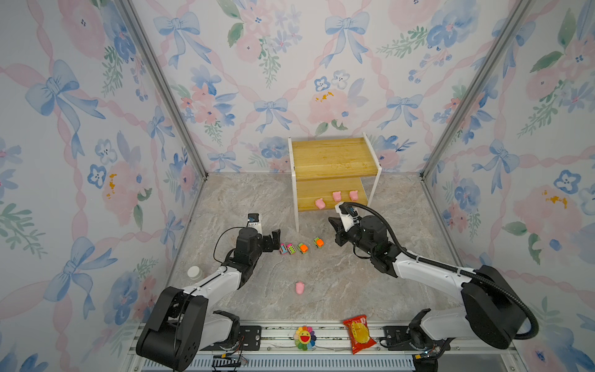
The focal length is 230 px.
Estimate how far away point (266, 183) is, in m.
1.19
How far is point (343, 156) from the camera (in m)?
0.82
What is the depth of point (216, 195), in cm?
113.8
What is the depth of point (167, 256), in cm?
94.9
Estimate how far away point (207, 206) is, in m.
1.10
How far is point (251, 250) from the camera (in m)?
0.70
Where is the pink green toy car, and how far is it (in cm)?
(292, 250), 92.2 cm
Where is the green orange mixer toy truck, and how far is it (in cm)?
(303, 248), 93.0 cm
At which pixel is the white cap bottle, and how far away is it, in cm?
(193, 272), 81.7 cm
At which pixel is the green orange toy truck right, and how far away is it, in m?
(319, 242), 0.948 m
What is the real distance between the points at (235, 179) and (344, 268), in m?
0.70
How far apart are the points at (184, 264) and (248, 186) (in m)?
0.46
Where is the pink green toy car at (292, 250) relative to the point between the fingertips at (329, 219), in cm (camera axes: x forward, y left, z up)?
8.8, 13.9, -13.3
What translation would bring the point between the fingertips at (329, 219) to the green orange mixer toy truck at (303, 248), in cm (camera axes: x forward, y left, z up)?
9.6, 9.3, -12.7
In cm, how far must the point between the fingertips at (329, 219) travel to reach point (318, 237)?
17.1
